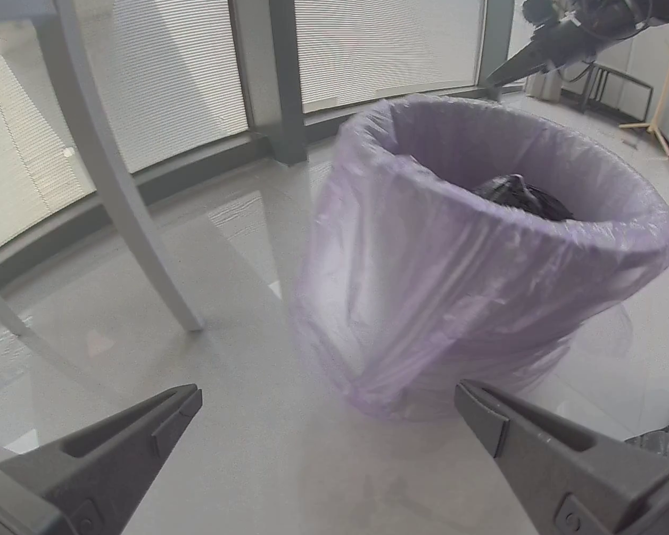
Please verify whether the lens is less than 60 cm from pixel column 212, row 285.
[A] Yes [B] No
A
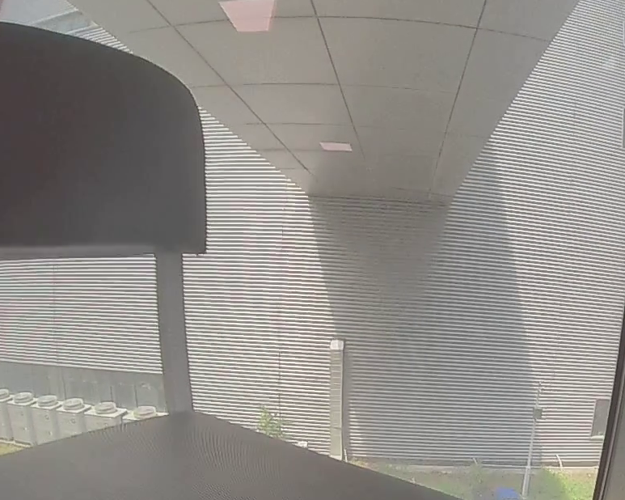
Please verify whether the lens is less than 40 cm from pixel column 387, row 407.
[A] Yes [B] No
B
